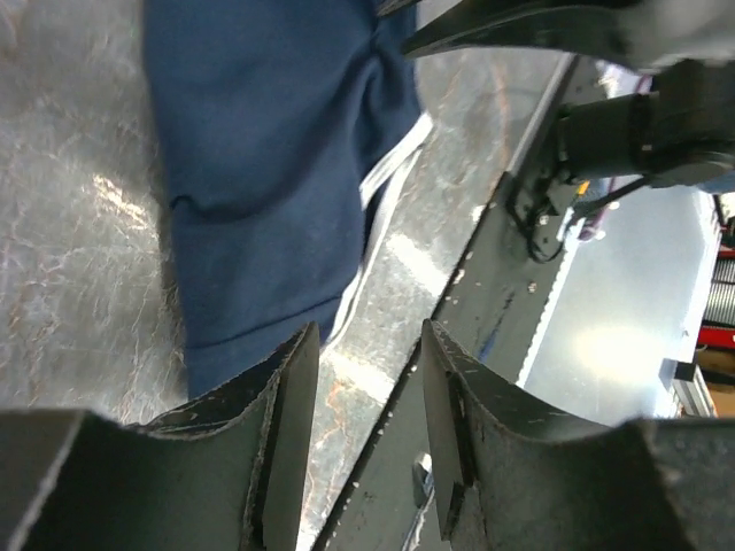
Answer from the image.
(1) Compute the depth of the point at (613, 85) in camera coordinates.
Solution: Approximately 44.9 cm
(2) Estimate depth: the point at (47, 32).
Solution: Approximately 15.2 cm
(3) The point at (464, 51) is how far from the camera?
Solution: Approximately 30.3 cm
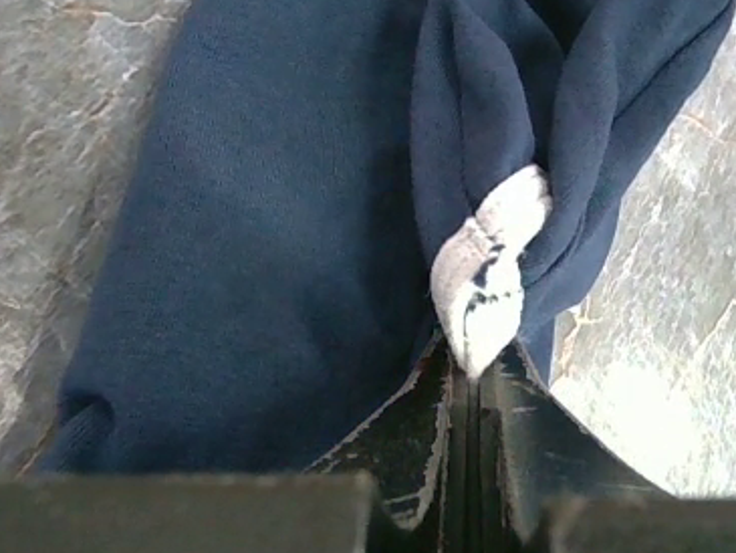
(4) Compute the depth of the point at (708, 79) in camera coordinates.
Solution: Approximately 23.1 cm
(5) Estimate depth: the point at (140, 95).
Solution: Approximately 12.1 cm
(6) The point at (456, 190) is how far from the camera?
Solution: Approximately 11.8 cm
